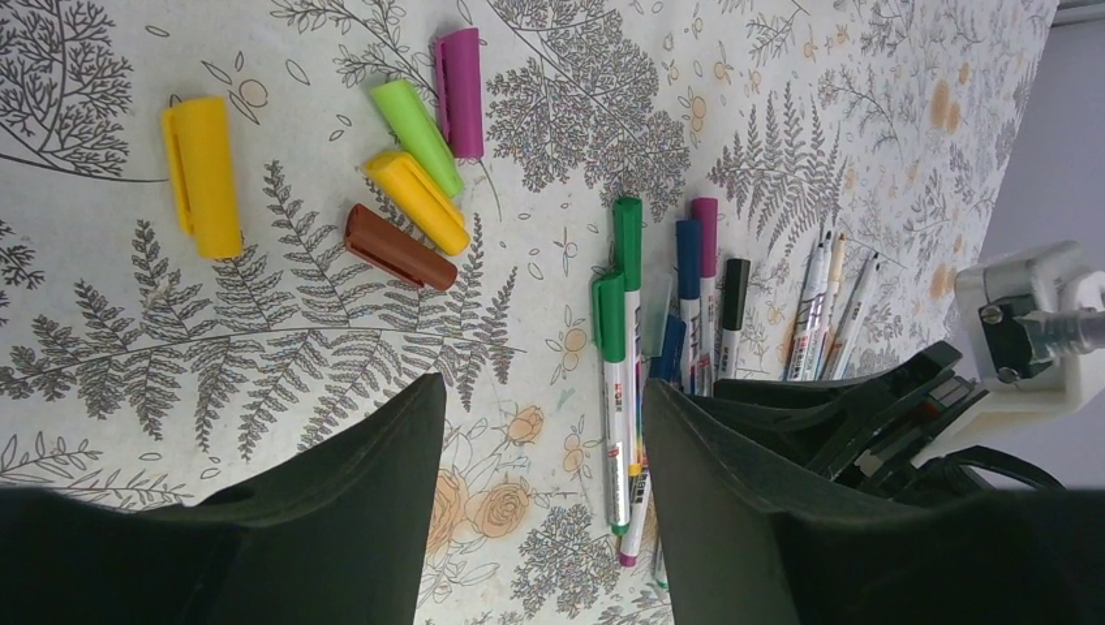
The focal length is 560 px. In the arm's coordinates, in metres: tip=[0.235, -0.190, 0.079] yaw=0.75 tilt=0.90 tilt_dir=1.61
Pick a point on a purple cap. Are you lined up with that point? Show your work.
Purple cap: at (458, 46)
Where the gripper would land if lowered straight down: (419, 332)
Offset right in the image ≈ 0.013 m
Offset up in the image ≈ 0.096 m
Image right, in the arm's axes = (cos(yaw), sin(yaw)) = (cos(0.75), sin(0.75)) = (0.732, 0.682)
Image up, in the arm's axes = (-sin(yaw), cos(yaw)) = (-0.682, 0.732)
Move = offset right * image right + offset up * image up = 0.013 * (0.732, 0.682) + 0.096 * (-0.682, 0.732) = (-0.056, 0.079) m
Target = tip + move = (0.235, -0.190) + (-0.056, 0.079) = (0.179, -0.111) m
Length of the move = sqrt((-0.056)^2 + 0.079^2) = 0.097 m
Lined up (within 0.02 m)? 0.097 >= 0.02, so no
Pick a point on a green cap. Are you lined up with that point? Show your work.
Green cap: at (396, 98)
Where the gripper would land if lowered straight down: (419, 332)
Offset right in the image ≈ -0.010 m
Offset up in the image ≈ 0.077 m
Image right, in the arm's axes = (cos(yaw), sin(yaw)) = (cos(0.75), sin(0.75)) = (0.732, 0.682)
Image up, in the arm's axes = (-sin(yaw), cos(yaw)) = (-0.682, 0.732)
Move = offset right * image right + offset up * image up = -0.010 * (0.732, 0.682) + 0.077 * (-0.682, 0.732) = (-0.060, 0.050) m
Target = tip + move = (0.235, -0.190) + (-0.060, 0.050) = (0.175, -0.140) m
Length of the move = sqrt((-0.060)^2 + 0.050^2) = 0.078 m
Lined up (within 0.02 m)? 0.078 >= 0.02, so no
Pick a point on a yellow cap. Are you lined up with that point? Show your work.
Yellow cap: at (193, 123)
Where the gripper would land if lowered straight down: (419, 332)
Offset right in the image ≈ -0.065 m
Offset up in the image ≈ 0.067 m
Image right, in the arm's axes = (cos(yaw), sin(yaw)) = (cos(0.75), sin(0.75)) = (0.732, 0.682)
Image up, in the arm's axes = (-sin(yaw), cos(yaw)) = (-0.682, 0.732)
Move = offset right * image right + offset up * image up = -0.065 * (0.732, 0.682) + 0.067 * (-0.682, 0.732) = (-0.093, 0.005) m
Target = tip + move = (0.235, -0.190) + (-0.093, 0.005) = (0.142, -0.185) m
Length of the move = sqrt((-0.093)^2 + 0.005^2) = 0.093 m
Lined up (within 0.02 m)? 0.093 >= 0.02, so no
